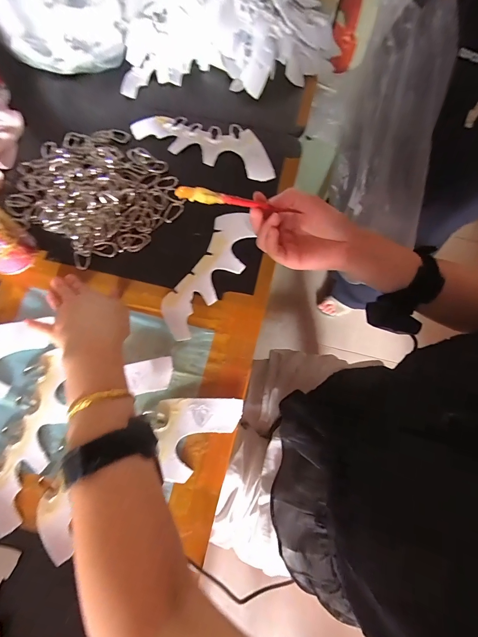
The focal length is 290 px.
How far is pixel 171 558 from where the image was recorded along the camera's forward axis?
0.202 metres

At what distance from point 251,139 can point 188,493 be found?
0.495m

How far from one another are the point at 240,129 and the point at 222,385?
1.279 feet

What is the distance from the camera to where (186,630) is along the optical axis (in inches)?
6.62

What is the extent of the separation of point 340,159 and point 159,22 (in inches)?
14.51

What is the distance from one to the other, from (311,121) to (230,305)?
1.417 ft

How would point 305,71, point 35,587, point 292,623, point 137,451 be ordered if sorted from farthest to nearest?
point 292,623
point 305,71
point 35,587
point 137,451

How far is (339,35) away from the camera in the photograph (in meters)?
1.301

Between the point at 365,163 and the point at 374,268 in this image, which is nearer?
the point at 374,268

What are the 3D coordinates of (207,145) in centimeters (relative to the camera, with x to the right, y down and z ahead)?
(-4.8, -26.4, 44.7)

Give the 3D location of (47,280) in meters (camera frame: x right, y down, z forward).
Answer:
(-0.254, -0.050, 0.388)

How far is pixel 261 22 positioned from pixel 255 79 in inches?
2.63

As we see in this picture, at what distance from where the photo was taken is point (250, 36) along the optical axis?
0.437 m

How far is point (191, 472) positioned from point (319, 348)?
877 millimetres

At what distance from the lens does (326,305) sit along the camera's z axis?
1.129 meters

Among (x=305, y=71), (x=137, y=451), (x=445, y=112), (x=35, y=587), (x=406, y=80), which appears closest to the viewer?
(x=137, y=451)

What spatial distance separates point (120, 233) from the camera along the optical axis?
40.0 cm

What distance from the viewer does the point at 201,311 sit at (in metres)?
0.378

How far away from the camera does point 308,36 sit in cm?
46.7

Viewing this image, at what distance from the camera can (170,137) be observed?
1.492 feet

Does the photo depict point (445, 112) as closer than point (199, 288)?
No

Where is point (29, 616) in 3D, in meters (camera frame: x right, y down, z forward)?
(-0.213, 0.303, 0.298)

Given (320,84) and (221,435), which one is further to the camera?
(320,84)
